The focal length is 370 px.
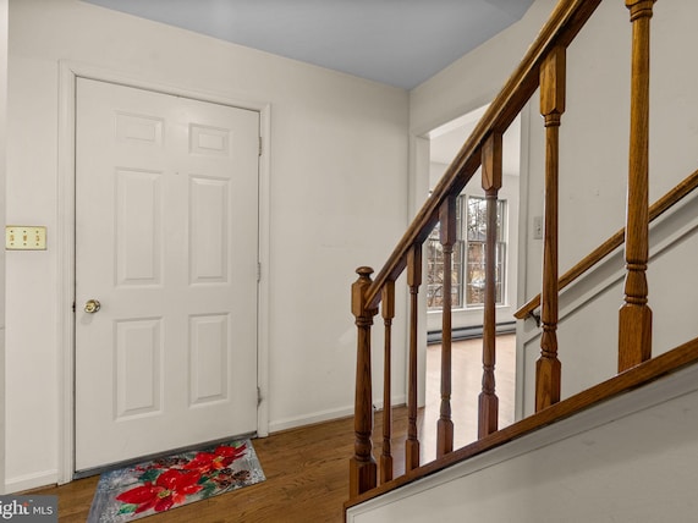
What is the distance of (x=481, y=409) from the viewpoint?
90cm

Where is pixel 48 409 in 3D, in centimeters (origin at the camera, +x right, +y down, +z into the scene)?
(-156, 77, 197)

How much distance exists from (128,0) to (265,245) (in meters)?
1.49

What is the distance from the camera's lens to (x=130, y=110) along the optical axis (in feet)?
6.93

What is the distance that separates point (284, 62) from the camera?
8.20ft

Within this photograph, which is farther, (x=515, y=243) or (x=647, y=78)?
(x=515, y=243)

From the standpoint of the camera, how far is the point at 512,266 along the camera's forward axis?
5689 millimetres

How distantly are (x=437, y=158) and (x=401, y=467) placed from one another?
397 centimetres

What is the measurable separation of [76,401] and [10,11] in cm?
200

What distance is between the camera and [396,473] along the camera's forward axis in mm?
1998

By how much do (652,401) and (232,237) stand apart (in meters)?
2.23

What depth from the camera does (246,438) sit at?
7.93 ft

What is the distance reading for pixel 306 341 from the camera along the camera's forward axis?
8.55 ft

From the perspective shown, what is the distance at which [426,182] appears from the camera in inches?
115

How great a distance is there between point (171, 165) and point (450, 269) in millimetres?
1887

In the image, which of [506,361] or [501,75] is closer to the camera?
[501,75]

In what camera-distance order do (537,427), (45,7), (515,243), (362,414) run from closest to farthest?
(537,427) → (362,414) → (45,7) → (515,243)

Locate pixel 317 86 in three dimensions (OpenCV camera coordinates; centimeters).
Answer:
(-22, -125, 261)

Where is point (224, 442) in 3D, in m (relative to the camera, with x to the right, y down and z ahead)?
(-0.78, 1.15, 2.34)

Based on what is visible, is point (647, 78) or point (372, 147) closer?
point (647, 78)

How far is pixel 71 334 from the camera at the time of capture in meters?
2.00

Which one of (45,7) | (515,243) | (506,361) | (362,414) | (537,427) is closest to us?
(537,427)

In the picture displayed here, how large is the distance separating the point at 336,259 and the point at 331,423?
3.88 ft
